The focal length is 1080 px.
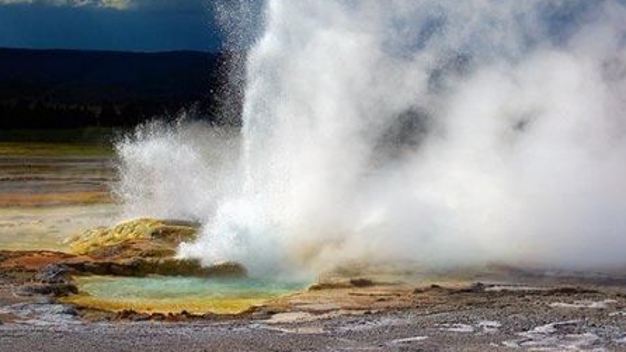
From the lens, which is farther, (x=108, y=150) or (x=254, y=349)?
(x=108, y=150)

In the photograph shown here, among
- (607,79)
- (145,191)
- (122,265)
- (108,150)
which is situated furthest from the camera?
(108,150)

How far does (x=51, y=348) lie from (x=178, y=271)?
17.2ft

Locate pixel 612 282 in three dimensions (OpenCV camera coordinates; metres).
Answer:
(3.61, 1.29, 12.98)

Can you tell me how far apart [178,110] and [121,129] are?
11.9m

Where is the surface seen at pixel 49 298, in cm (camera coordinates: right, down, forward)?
(-301, 139, 1238)

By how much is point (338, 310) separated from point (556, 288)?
109 inches

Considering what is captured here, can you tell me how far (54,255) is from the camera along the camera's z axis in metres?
15.7

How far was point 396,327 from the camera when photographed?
1058 centimetres

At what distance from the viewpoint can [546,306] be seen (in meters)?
11.5

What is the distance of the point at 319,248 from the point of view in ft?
51.9

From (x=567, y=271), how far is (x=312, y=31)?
6.11m

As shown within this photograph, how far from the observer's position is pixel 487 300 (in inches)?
470

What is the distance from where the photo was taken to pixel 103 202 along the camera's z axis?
85.3 feet

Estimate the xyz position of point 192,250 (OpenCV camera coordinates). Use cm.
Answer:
(-170, 105, 1533)

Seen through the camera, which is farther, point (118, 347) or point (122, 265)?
point (122, 265)

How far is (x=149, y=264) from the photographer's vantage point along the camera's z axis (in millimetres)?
14945

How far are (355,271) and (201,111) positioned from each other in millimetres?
64056

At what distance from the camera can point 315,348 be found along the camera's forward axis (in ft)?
31.7

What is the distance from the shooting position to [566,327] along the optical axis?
10.5 m

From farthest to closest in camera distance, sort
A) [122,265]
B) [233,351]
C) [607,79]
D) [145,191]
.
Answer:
[145,191] → [607,79] → [122,265] → [233,351]

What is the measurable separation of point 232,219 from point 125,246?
1.66m

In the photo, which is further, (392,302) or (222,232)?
(222,232)
